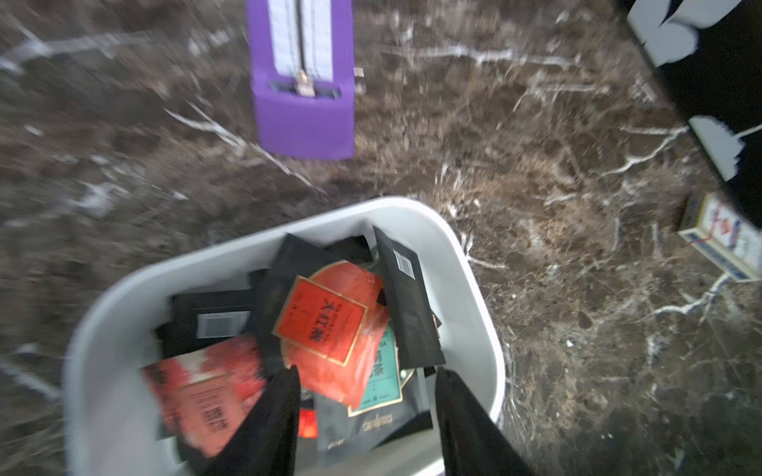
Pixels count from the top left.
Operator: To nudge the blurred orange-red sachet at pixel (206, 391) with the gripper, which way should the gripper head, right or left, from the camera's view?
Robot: left
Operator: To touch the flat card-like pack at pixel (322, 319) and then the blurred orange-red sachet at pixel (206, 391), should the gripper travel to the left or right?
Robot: left
